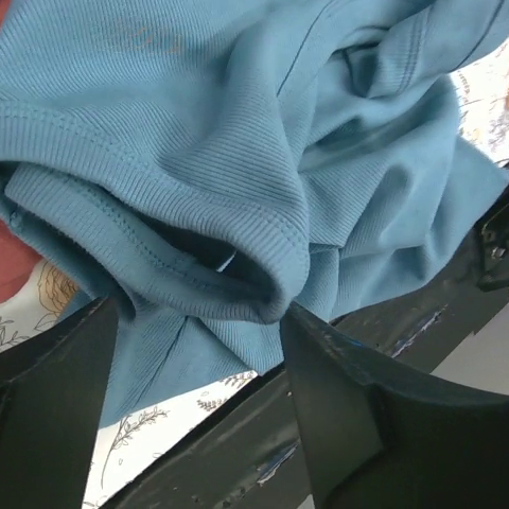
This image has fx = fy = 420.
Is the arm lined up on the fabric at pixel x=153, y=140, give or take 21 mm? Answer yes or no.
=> No
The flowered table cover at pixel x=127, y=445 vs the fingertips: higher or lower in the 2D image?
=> The flowered table cover at pixel x=127, y=445 is lower in the 2D image.
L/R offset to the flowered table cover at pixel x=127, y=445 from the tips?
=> Estimate: 37 mm to the left.
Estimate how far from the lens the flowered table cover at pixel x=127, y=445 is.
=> The camera is 221 mm from the flowered table cover at pixel x=127, y=445.
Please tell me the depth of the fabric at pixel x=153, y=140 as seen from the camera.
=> Approximately 146 mm.
